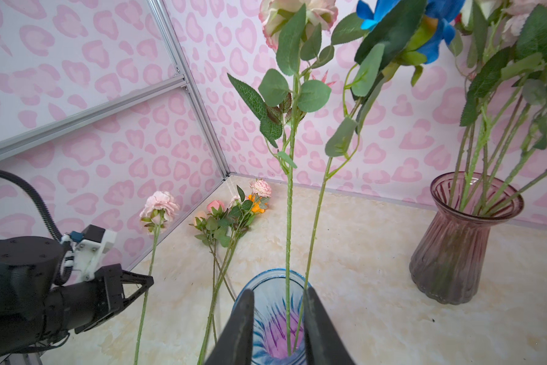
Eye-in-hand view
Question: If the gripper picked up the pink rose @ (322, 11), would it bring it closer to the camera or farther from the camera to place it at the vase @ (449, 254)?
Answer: Farther.

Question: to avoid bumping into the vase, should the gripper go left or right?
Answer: Left.

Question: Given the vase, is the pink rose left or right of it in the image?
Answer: Left.

